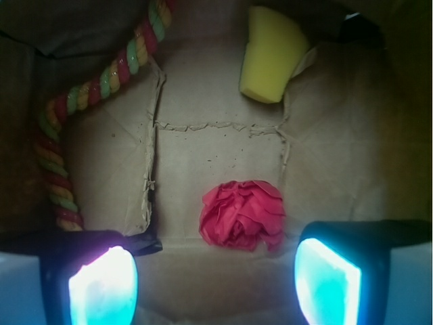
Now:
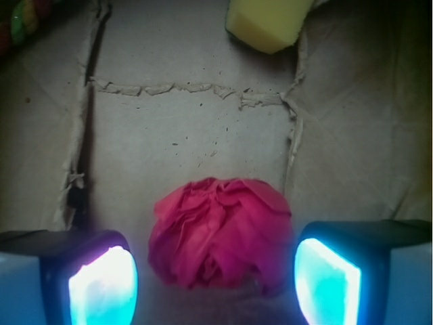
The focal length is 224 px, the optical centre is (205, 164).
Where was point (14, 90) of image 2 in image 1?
[103, 128]
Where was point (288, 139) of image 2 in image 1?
[281, 155]
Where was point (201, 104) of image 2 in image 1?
[225, 135]
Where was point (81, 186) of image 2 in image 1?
[153, 189]
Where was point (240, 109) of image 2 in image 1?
[250, 137]
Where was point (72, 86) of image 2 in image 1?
[143, 126]
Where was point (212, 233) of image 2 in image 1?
[237, 210]
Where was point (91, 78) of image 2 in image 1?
[156, 121]
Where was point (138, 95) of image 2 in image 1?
[185, 130]
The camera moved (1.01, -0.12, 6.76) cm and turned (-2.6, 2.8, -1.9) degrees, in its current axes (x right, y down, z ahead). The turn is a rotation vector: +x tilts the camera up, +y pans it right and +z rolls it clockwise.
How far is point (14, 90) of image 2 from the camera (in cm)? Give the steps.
Match in image 1: (103, 128)
Lens distortion: too large to triangulate
Depth by eye ≈ 11.1 cm
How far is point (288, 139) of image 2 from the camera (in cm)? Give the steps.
Match in image 1: (281, 155)
Lens distortion: small
Corrected for the turn = (281, 155) rotated by (2.6, -2.8, 1.9) degrees = (270, 147)
Shift in x = 270 − 288 = -18 px
Pixels from centre = 270 − 205 = 65 px
Depth = (focal length × move right − pixels from centre × move ahead) ÷ shift = (224 × 1.01 − 65 × 6.76) ÷ (-18) = (226.24 − 439.4) ÷ (-18) = -213.16 ÷ (-18) = 11.8 cm
